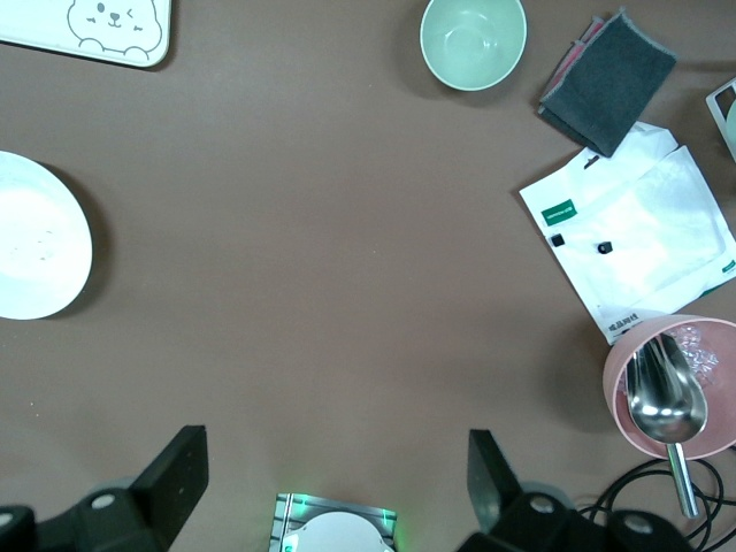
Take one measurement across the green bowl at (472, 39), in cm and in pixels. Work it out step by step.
Physical span ≈ 11.8 cm
Edges: (421, 45), (523, 45)
Span in the image = 523 - 421 = 102 px
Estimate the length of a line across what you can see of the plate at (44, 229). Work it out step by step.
Physical span ≈ 19.7 cm
Edges: (45, 315), (46, 169)
Span in the image = sqrt((46 - 45)^2 + (315 - 169)^2) = 146 px
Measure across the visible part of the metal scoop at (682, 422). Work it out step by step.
Physical span ≈ 7.7 cm
Edges: (653, 438), (707, 410)
Span in the image = sqrt((707 - 653)^2 + (438 - 410)^2) = 61 px
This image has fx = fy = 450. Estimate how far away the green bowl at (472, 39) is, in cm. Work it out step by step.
Depth = focal length * physical span / span in the image = 450 * 11.8 / 102 = 52.1 cm
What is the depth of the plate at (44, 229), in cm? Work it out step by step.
Depth = focal length * physical span / span in the image = 450 * 19.7 / 146 = 60.7 cm
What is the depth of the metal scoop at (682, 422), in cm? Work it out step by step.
Depth = focal length * physical span / span in the image = 450 * 7.7 / 61 = 56.8 cm
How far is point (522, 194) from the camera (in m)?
0.584
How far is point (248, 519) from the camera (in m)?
0.724
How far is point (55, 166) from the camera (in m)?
0.592
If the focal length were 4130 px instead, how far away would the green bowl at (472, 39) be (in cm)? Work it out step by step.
Depth = focal length * physical span / span in the image = 4130 * 11.8 / 102 = 477.8 cm
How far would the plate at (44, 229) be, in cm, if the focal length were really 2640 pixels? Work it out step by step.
Depth = focal length * physical span / span in the image = 2640 * 19.7 / 146 = 356.2 cm
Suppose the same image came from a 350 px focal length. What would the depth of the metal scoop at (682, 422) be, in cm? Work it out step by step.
Depth = focal length * physical span / span in the image = 350 * 7.7 / 61 = 44.2 cm
